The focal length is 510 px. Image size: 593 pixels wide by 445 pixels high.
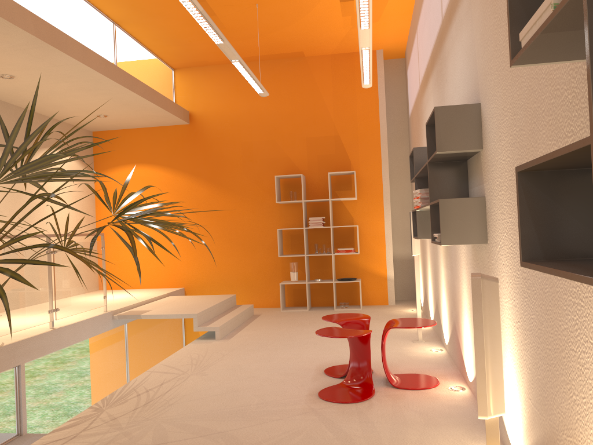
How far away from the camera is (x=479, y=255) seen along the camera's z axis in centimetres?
310

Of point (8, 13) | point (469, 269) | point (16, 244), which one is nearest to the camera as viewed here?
point (469, 269)

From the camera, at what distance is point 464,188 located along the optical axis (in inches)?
132

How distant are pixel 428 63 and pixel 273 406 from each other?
3580 mm

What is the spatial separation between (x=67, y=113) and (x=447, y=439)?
6495 mm

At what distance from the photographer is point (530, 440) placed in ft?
7.31

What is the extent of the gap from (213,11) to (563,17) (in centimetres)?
575

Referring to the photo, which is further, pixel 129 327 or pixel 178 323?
pixel 178 323

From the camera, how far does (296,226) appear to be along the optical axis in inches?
312

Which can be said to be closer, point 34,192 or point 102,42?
point 102,42

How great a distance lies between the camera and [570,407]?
1.73 m

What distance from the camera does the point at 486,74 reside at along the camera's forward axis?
8.87 ft

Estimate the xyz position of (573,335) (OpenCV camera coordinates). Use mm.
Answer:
(907, 371, 1684)

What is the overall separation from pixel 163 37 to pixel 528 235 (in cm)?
658

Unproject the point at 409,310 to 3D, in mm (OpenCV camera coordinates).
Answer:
(1557, 1221, 7100)

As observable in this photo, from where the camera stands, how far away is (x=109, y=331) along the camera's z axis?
5.91 meters

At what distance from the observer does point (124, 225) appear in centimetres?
346

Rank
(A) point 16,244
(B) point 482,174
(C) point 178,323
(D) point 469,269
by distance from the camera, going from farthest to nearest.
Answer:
(C) point 178,323, (A) point 16,244, (D) point 469,269, (B) point 482,174

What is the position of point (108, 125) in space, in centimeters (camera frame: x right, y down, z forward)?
(-294, -152, 802)

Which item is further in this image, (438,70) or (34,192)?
(34,192)

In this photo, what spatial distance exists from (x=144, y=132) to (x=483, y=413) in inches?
301

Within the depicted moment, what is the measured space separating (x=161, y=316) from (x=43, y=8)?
3.37 meters

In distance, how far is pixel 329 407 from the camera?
11.1 ft
